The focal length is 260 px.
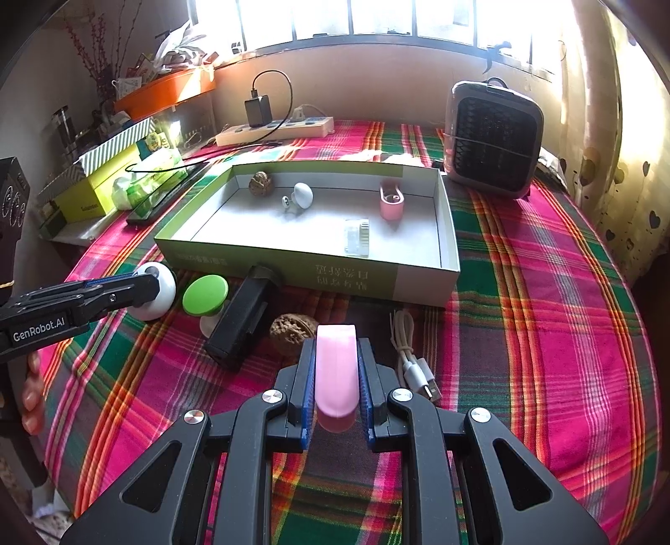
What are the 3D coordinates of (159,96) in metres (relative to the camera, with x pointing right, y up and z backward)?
(-0.382, 0.406, -0.357)

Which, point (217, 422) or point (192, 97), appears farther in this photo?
point (192, 97)

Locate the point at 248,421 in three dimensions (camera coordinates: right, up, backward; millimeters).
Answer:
(-25, -42, -66)

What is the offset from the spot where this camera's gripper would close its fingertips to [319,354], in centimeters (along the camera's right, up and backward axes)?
(-0.7, 0.5, 2.2)

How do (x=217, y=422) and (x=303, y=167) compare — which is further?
(x=303, y=167)

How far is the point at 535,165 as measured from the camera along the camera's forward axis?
7.91 inches

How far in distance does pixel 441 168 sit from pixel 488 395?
28.8 cm

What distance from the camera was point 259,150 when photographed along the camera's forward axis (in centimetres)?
40.3

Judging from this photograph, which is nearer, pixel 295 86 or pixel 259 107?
pixel 259 107

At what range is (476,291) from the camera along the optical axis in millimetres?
169

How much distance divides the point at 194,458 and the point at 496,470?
7.9cm

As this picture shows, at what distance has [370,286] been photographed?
0.531 feet

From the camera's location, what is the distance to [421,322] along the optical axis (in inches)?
6.23

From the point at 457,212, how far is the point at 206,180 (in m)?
0.35

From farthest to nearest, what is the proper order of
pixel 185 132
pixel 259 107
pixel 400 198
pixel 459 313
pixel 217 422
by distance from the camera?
pixel 185 132
pixel 259 107
pixel 400 198
pixel 459 313
pixel 217 422

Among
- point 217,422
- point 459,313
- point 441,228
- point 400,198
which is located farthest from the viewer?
point 400,198

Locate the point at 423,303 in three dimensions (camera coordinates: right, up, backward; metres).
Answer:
(0.060, -0.015, -0.163)

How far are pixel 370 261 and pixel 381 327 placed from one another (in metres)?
0.04

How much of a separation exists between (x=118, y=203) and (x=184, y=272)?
296 millimetres

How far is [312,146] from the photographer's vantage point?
0.39 metres

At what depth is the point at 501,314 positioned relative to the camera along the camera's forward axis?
0.15 meters

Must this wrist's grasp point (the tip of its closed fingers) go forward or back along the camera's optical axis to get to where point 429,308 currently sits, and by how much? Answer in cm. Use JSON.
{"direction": "forward", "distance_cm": 3.4}

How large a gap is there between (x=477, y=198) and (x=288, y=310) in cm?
24.1

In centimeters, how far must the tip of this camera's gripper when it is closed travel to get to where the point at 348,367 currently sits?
2.7

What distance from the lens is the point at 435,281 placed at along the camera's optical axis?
0.15 meters

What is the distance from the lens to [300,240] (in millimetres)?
218

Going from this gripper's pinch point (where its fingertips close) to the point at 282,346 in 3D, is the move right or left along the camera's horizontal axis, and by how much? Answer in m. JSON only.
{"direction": "left", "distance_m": 0.029}
